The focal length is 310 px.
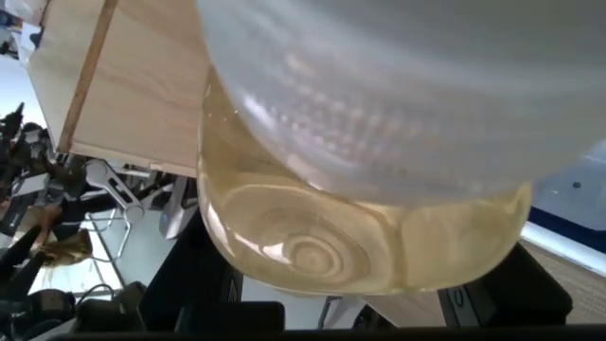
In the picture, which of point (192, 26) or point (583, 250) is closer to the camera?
point (583, 250)

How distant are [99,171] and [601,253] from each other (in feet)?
5.988

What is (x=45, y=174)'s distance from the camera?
4.503ft

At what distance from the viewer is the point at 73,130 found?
0.517 metres

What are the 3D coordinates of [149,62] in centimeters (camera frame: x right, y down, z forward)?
(-27.1, -19.0, 55.0)

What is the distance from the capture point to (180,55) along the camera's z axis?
22.75 inches

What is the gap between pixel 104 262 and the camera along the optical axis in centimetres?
263.1

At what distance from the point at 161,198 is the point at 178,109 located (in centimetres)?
136.6

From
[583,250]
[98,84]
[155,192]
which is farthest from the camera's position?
[155,192]

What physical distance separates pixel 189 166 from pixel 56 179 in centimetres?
114.6

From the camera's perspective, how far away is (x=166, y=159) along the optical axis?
0.632 m

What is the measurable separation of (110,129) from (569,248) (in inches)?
25.21

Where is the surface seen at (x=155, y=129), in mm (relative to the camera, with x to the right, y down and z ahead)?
(-281, -76, 597)

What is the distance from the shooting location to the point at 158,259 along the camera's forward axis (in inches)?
83.62

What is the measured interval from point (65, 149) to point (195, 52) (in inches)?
11.11

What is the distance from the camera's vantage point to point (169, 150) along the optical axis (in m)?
0.629

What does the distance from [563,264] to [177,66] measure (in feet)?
2.024

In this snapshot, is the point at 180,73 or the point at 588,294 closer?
the point at 588,294

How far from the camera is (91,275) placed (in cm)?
265.5

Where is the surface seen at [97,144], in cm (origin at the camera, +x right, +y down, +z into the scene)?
(-36.1, -4.3, 54.5)

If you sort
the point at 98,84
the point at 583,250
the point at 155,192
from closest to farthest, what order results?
the point at 583,250 < the point at 98,84 < the point at 155,192

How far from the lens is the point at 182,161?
65.6 cm

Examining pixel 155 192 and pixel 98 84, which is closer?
pixel 98 84
